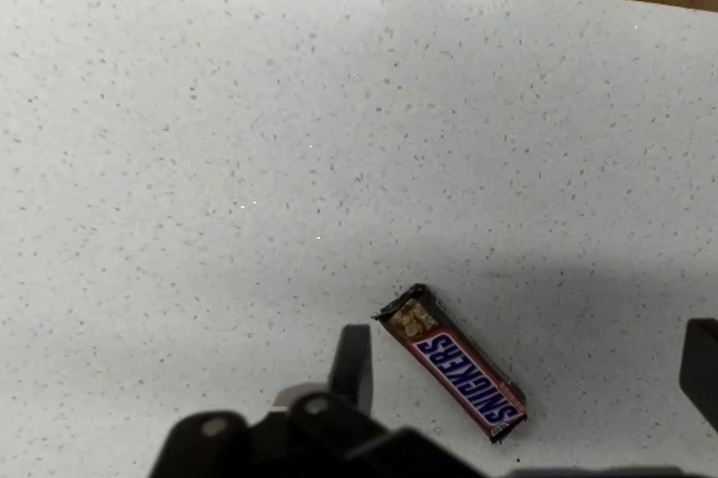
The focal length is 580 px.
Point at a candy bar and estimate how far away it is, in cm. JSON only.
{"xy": [457, 365], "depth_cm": 34.4}
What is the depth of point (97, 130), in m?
0.318
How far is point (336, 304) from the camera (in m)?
0.352
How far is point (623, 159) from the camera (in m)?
0.333
